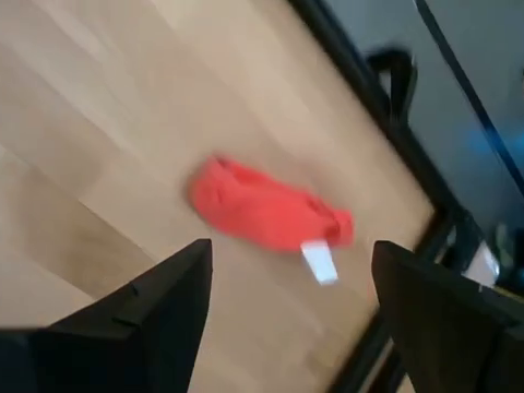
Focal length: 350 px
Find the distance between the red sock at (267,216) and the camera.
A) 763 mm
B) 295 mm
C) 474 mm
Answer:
B) 295 mm
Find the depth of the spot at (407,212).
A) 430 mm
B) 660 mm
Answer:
A) 430 mm
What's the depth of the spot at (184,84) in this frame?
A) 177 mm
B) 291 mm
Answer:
B) 291 mm
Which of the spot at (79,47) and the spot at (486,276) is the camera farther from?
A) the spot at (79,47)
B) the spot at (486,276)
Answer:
B) the spot at (486,276)
